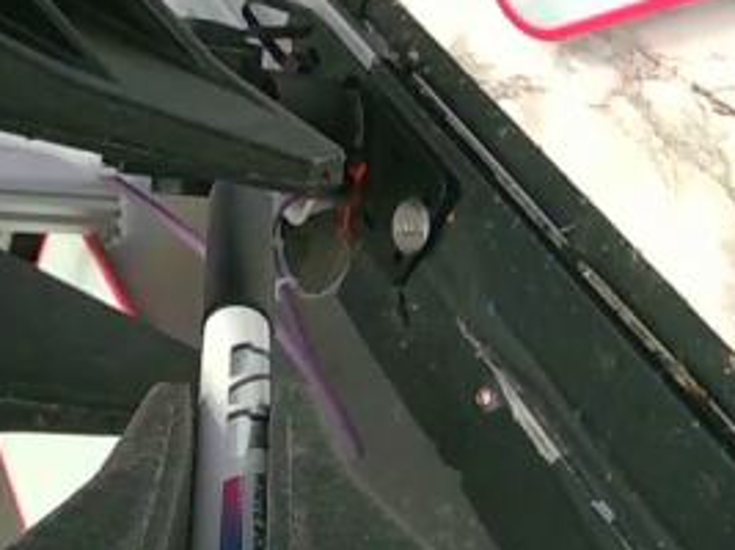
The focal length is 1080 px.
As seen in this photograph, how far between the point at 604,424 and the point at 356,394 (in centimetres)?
17.9

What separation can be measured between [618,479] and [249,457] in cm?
35.8

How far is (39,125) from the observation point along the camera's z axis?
15.0 cm

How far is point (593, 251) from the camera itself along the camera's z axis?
0.478m

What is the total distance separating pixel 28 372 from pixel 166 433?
6.3cm

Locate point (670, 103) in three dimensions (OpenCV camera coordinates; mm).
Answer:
(120, -69, 438)

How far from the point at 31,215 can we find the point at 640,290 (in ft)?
1.847

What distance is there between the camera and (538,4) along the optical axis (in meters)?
0.452

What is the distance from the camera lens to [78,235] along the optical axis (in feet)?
3.020

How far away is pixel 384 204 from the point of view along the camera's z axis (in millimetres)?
592

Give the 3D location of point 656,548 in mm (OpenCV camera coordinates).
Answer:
(114, 109, 440)

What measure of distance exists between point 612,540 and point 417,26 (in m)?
0.290

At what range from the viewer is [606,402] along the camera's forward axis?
0.464 meters

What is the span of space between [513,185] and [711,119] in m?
0.125

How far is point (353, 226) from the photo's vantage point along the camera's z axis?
24.28 inches

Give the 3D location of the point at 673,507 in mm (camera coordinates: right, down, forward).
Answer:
(119, 91, 434)

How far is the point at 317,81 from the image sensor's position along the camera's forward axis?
0.587 metres

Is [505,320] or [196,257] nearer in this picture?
[505,320]

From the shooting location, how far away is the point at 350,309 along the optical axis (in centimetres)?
61.8
